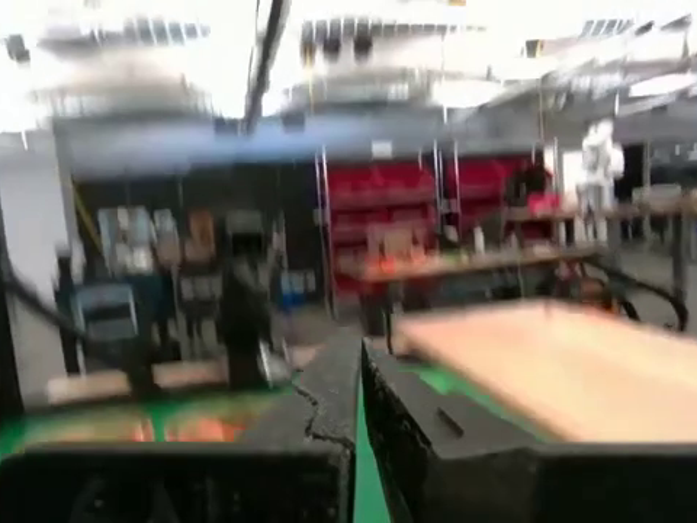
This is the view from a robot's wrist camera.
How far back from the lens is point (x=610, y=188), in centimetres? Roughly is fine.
Approximately 324 centimetres.
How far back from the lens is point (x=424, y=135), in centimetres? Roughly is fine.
Approximately 448 centimetres.
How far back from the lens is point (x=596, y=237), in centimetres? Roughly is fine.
Approximately 356 centimetres.
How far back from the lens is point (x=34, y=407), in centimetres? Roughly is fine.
Approximately 64 centimetres.
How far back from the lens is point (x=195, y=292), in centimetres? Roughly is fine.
Approximately 61 centimetres.
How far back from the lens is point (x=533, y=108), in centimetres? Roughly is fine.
Approximately 476 centimetres.
